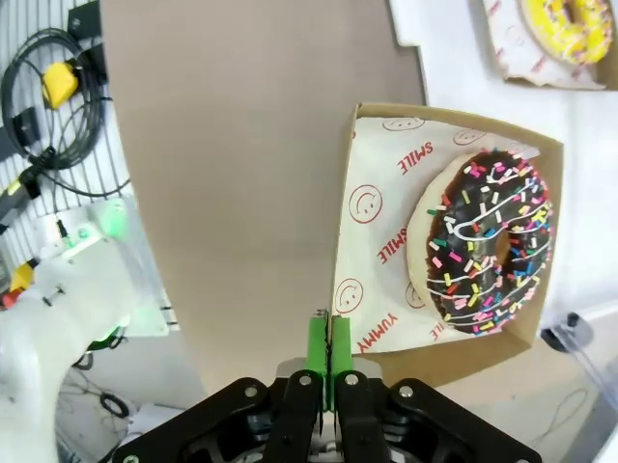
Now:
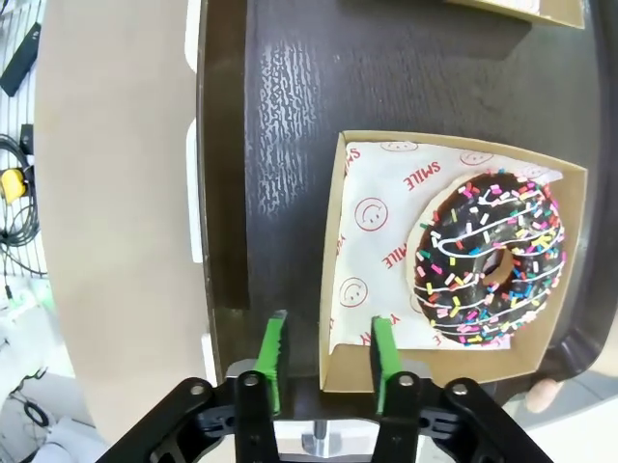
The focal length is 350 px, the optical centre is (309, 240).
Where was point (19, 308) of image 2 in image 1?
[78, 245]
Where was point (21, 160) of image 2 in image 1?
[73, 48]
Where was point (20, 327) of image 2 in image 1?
[81, 269]
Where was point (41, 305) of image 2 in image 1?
[108, 238]
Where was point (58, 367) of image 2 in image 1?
[141, 327]
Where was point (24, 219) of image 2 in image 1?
[78, 126]
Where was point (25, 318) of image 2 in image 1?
[87, 257]
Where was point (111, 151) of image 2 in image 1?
out of view
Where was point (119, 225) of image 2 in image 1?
[254, 26]
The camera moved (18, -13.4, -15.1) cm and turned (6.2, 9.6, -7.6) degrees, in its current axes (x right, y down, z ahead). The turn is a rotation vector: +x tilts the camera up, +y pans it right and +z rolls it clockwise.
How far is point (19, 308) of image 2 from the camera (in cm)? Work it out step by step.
Match in image 1: (78, 245)
Lens distortion: too large to triangulate
Depth by eye ≈ 52.0 cm
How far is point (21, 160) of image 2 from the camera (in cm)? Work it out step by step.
Match in image 1: (73, 48)
Lens distortion: too large to triangulate
Depth by eye ≈ 47.9 cm
